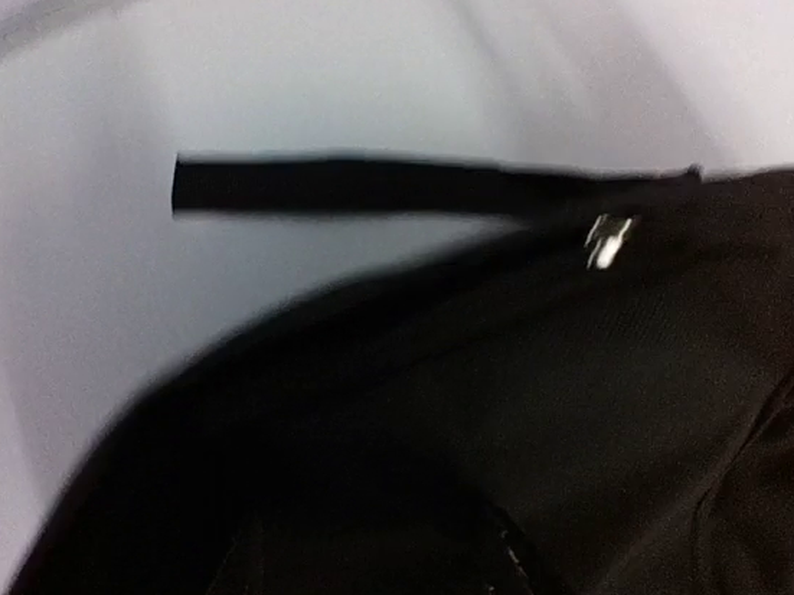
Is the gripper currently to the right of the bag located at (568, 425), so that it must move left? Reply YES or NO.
NO
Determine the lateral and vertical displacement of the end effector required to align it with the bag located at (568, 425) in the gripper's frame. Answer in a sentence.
In gripper coordinates, pointing the fingers straight at the bag located at (568, 425) calls for a shift of 64 mm right and 23 mm down.
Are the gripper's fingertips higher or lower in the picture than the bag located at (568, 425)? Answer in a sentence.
The gripper's fingertips are lower in the picture.
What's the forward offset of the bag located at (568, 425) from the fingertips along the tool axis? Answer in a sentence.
The forward distance from the fingertips along the tool axis to the bag located at (568, 425) is 54 mm.
